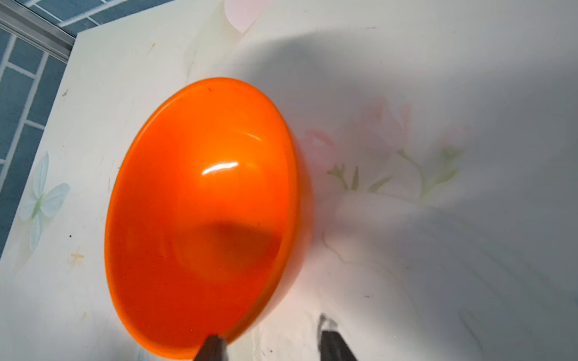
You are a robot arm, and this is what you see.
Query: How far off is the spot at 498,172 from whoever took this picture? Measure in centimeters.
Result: 12.5 cm
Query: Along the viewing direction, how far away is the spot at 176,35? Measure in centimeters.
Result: 26.2 cm
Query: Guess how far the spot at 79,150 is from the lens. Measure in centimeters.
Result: 29.7 cm
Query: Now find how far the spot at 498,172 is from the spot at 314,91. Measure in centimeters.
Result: 9.7 cm
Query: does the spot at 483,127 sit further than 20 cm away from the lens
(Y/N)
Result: N
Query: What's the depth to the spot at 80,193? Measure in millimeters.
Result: 277 mm
